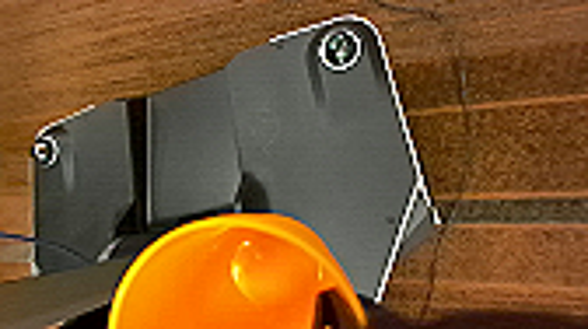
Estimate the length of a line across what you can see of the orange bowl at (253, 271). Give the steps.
Real size ≈ 7.2 cm
Edge pixels: (127, 271), (341, 271)
Apparent size = 341 − 127 = 214 px
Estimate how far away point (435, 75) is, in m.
0.518
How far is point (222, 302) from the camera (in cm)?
14.6
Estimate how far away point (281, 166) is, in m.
0.437
